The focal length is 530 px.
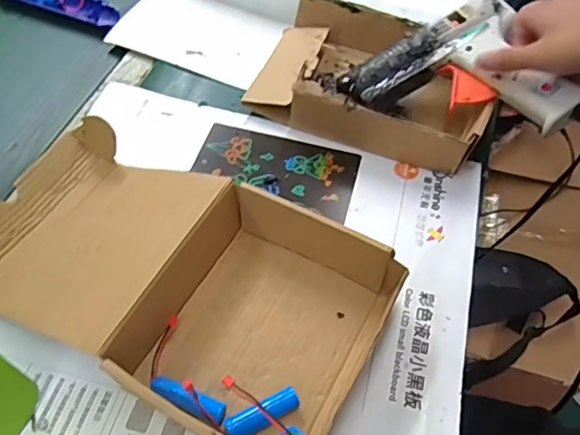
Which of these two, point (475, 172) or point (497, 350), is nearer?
point (475, 172)

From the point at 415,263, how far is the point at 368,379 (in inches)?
4.22

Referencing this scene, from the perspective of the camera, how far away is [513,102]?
44.8 centimetres

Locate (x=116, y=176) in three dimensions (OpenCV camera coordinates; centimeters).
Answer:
(-14.7, -3.5, 45.2)

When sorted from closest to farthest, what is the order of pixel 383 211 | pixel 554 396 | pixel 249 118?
pixel 383 211
pixel 249 118
pixel 554 396

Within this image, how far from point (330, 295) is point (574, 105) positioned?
244 mm

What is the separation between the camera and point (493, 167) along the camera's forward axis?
99.2cm

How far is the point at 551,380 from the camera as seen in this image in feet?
2.521

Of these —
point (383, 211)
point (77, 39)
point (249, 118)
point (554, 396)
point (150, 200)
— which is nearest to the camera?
point (150, 200)

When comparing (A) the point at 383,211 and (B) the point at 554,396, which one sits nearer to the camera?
(A) the point at 383,211

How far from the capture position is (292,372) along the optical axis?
0.369 metres

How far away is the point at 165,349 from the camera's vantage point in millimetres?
372

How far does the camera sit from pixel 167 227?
1.280 feet

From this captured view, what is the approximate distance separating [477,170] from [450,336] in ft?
0.552

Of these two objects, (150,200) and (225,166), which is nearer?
(150,200)

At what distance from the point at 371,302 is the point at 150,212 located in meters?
0.182

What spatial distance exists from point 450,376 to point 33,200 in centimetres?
34.9

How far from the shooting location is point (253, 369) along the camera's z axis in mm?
370

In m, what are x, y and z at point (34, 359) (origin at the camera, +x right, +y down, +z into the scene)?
(-0.178, 0.099, 0.368)

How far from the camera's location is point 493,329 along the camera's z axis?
808 mm

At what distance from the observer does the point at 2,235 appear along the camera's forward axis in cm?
41.2

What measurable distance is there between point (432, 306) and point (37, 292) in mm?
288

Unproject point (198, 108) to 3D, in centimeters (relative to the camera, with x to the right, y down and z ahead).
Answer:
(-8.8, -10.5, 52.2)
